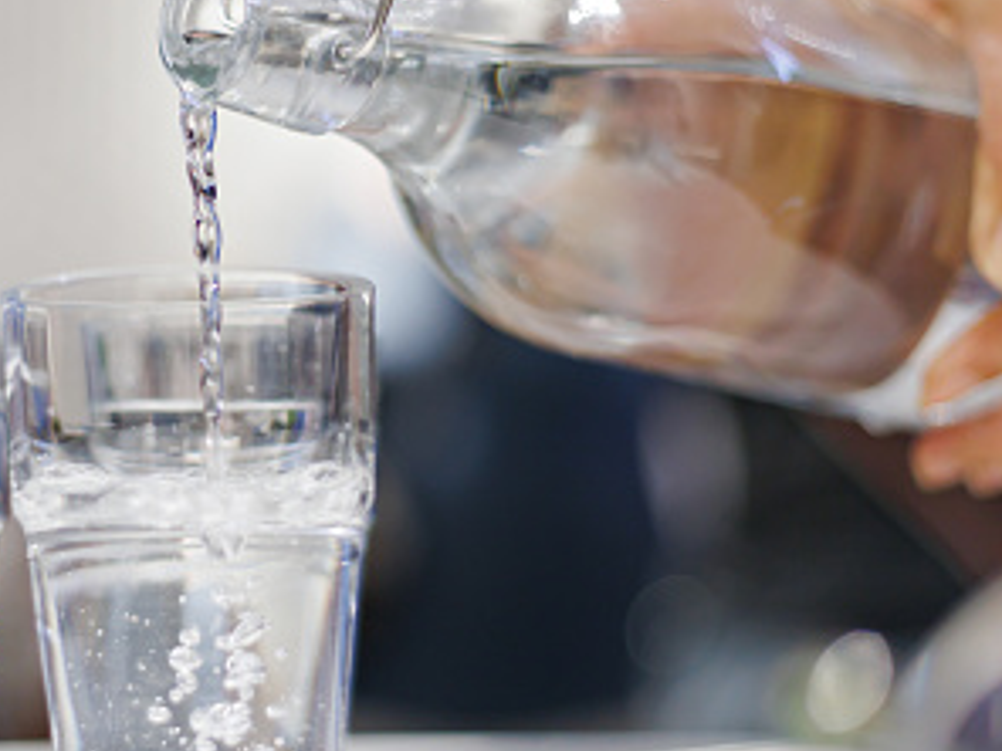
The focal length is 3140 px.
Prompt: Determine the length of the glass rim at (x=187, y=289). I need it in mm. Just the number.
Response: 71

